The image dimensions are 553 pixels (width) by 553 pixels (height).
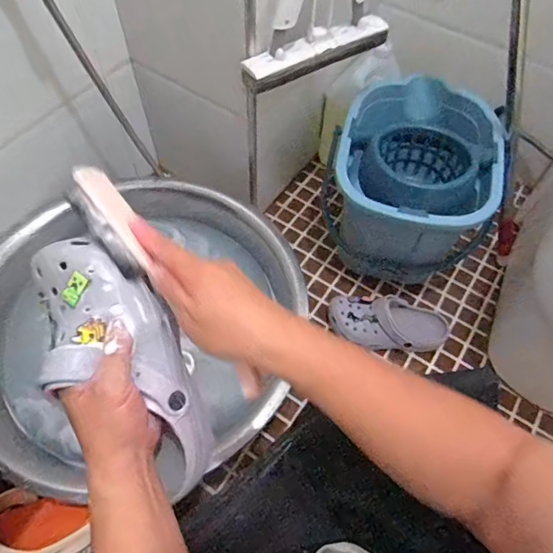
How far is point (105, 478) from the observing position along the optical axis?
1.043ft

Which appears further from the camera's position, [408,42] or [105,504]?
[408,42]

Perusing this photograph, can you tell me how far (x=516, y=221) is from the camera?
3.504ft

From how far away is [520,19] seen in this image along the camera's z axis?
0.653 meters

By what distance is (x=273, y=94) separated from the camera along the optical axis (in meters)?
0.966

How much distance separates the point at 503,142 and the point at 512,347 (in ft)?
1.635

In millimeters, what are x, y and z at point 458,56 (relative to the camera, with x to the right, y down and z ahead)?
(417, -505, 1002)

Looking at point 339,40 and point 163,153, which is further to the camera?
point 163,153

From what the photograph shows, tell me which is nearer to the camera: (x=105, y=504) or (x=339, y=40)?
(x=105, y=504)

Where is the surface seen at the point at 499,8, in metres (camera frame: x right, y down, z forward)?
(0.442, -0.530, 0.865)

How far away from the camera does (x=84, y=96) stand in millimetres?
839

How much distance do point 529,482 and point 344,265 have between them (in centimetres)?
72.6

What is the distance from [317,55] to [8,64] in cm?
50.0

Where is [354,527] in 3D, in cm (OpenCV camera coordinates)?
(7.4, 24.0, 41.8)

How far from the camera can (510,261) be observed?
3.415ft

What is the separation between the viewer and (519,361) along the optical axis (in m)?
1.036

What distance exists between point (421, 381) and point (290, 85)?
0.815 metres

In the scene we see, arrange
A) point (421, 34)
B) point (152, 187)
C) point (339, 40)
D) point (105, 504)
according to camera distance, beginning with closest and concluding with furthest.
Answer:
1. point (105, 504)
2. point (339, 40)
3. point (152, 187)
4. point (421, 34)

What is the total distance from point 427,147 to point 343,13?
28.2 cm

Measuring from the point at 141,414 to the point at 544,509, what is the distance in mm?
297

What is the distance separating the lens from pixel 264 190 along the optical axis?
41.94 inches

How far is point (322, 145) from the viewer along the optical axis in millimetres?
1110

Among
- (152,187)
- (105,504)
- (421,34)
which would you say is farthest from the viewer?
(421,34)
